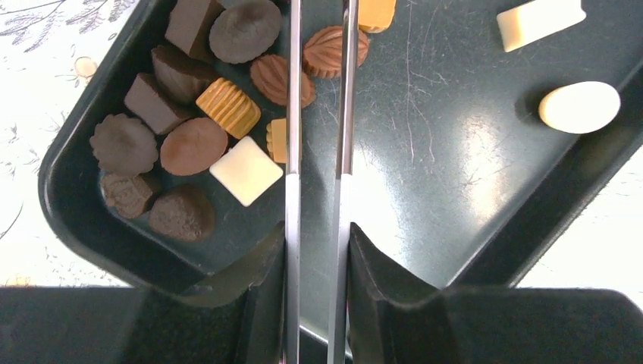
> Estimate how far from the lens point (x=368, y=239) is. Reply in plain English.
The camera depth at point (x=368, y=239) is 11.8 cm.
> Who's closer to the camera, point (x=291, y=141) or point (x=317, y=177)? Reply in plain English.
Between point (x=317, y=177) and point (x=291, y=141), the nearer to the camera turns out to be point (x=291, y=141).
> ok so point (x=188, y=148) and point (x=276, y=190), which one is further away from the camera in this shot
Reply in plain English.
Of point (x=188, y=148) and point (x=276, y=190), the more distant from the viewpoint is point (x=276, y=190).
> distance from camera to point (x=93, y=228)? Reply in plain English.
The camera sees point (x=93, y=228) at a depth of 16.8 cm.
